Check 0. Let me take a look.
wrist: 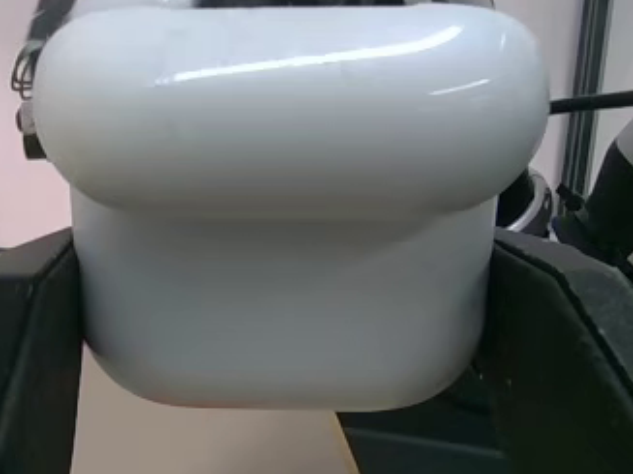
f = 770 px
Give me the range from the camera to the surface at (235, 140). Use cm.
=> 7.3 cm, roughly.
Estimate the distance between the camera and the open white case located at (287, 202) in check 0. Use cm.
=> Looks like 7.8 cm.
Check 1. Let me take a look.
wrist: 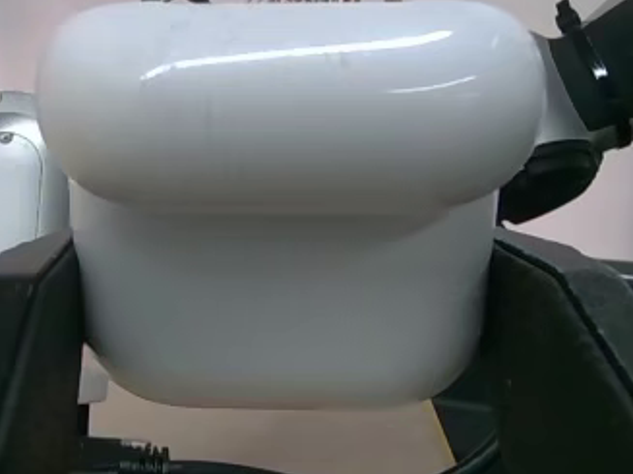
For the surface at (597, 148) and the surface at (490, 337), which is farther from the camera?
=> The surface at (597, 148) lies farther out.
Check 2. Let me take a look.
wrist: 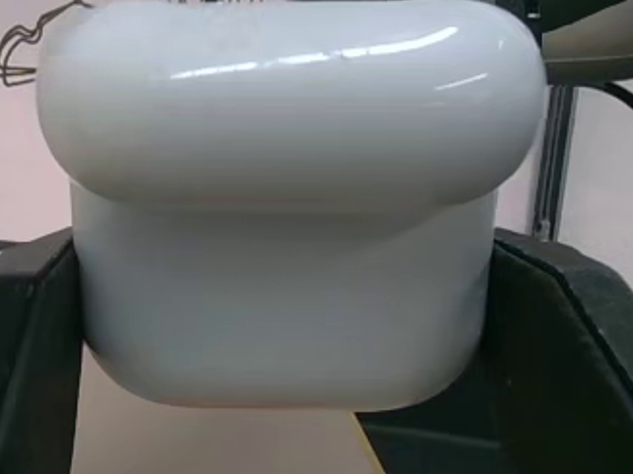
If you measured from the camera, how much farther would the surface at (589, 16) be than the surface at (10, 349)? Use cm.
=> Something like 24.7 cm.
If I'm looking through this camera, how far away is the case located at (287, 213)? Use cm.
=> About 8.4 cm.
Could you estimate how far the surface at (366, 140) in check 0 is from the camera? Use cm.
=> That's 7.4 cm.
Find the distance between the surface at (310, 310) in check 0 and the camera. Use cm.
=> Close to 8.9 cm.
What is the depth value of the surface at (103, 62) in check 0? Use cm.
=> About 7.3 cm from the camera.
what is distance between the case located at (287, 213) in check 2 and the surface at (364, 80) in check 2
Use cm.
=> 1.8 cm or so.
